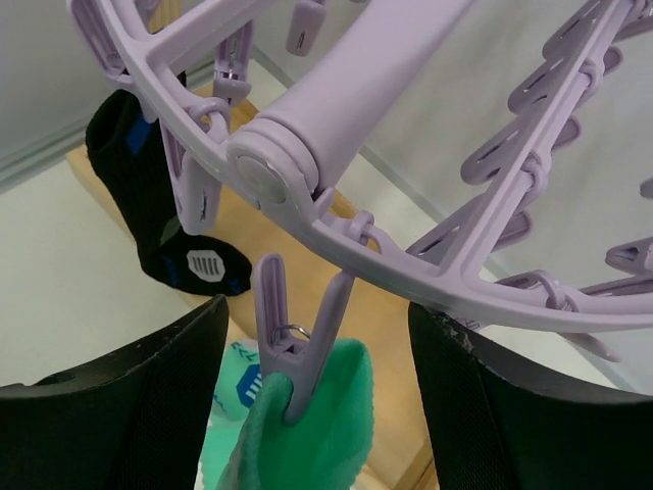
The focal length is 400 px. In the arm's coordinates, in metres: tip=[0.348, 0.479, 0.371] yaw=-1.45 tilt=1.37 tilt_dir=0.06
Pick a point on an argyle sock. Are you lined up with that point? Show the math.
Argyle sock: pixel (205, 265)
Spot straight below the gripper: (316, 302)
Error right in the picture ≈ -0.047 m
Error up in the picture ≈ 0.147 m
Picture right, in the arm's axes = (cos(yaw), sin(yaw)) = (cos(-1.45), sin(-1.45)) = (0.121, -0.993)
Picture up, in the arm's axes = (-sin(yaw), cos(yaw)) = (0.993, 0.121)
Move = error right × picture right + error up × picture up = -0.047 × (0.121, -0.993) + 0.147 × (0.993, 0.121) = (0.140, 0.064) m
Goal = tip + move = (0.348, 0.479) + (0.140, 0.064) = (0.488, 0.543) m
Distance to move = √(0.140² + 0.064²) = 0.154 m
Lined up (within 0.02 m)? 0.154 ≥ 0.02, so no
